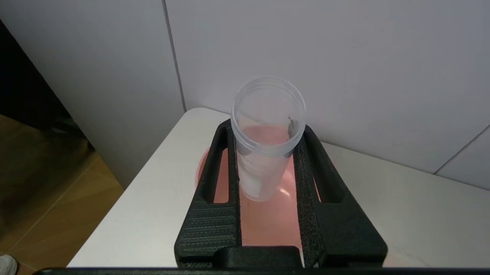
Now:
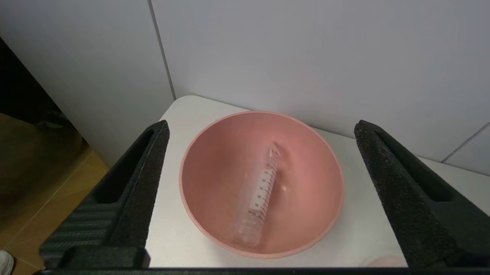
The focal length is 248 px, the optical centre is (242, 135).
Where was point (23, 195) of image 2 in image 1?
[27, 201]
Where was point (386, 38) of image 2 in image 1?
[381, 62]
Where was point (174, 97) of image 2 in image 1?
[185, 109]
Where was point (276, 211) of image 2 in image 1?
[281, 216]
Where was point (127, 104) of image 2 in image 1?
[138, 114]
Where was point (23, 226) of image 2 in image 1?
[27, 231]
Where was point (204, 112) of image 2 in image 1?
[213, 124]
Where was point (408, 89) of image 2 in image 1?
[402, 106]
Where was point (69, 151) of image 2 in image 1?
[73, 157]
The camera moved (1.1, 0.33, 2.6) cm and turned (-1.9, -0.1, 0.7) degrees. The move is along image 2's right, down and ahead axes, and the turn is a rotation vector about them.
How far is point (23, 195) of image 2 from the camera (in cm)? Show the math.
In image 1: (27, 201)
Lens distortion: small
Without the rotation = (27, 201) rotated by (1.9, 0.1, -0.7) degrees = (30, 195)
Disparity in x = 30 - 23 = 7 px, too small to triangulate
Depth by eye ~ 109.5 cm
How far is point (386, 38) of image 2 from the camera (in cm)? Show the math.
In image 1: (381, 62)
Lens distortion: small
Without the rotation = (381, 62) rotated by (1.9, 0.1, -0.7) degrees = (382, 51)
Disparity in y = 51 - 38 = 13 px
Pixels from centre = 51 - 135 = -84 px
Depth = (focal length * move down - pixels from centre * move ahead) / disparity = (248 * 0.33 - (-84) * 2.6) / 13 = (81.84 - (-218.4)) / 13 = 300.24 / 13 = 23.1 cm
